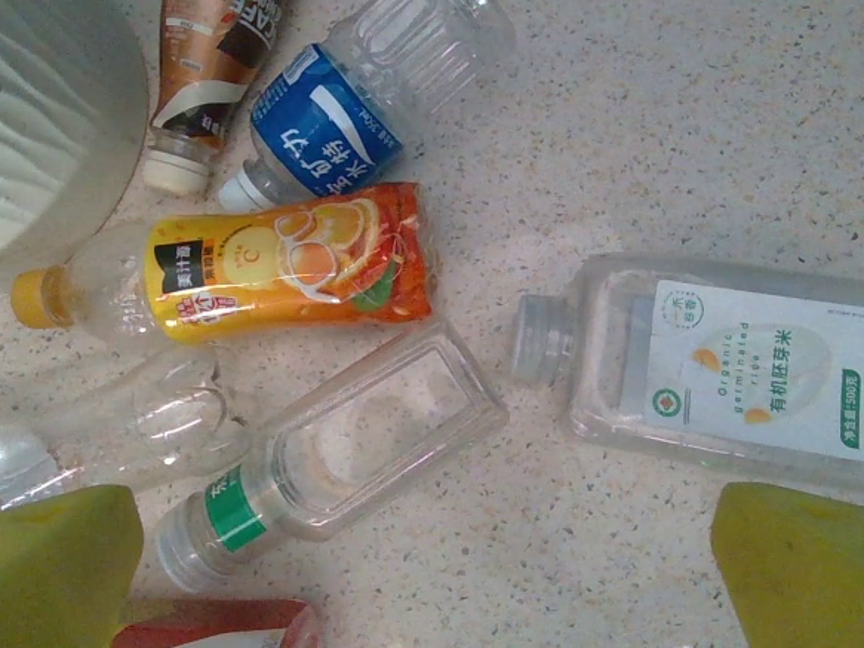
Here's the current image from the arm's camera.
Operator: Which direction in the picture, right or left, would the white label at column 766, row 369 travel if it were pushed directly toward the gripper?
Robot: left
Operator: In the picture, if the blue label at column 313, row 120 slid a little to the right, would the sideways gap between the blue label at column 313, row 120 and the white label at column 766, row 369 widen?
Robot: no
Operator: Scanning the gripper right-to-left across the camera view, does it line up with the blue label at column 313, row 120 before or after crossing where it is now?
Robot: after
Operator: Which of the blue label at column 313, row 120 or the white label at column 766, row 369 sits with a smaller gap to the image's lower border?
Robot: the white label
